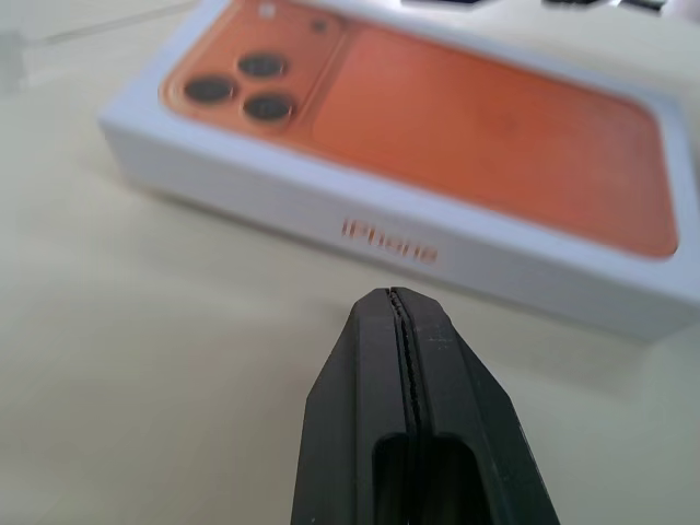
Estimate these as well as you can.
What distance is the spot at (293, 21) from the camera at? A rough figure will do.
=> around 14 centimeters
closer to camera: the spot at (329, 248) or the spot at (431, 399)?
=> the spot at (431, 399)
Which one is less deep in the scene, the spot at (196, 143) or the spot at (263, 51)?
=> the spot at (196, 143)
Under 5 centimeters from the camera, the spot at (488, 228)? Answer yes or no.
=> no
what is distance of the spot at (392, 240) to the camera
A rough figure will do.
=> around 12 centimeters
